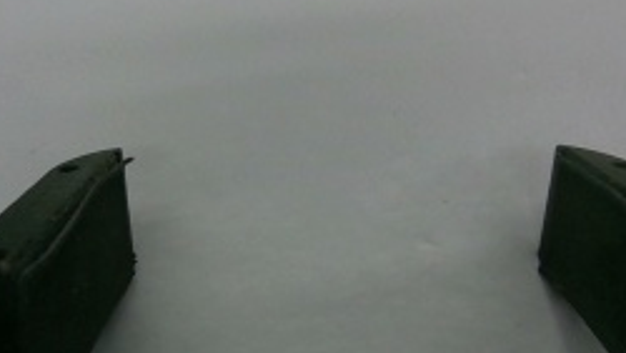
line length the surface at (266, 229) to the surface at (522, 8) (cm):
8.3
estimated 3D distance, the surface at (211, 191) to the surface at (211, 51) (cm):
3.6
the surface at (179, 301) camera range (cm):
9.9
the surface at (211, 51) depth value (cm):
12.4
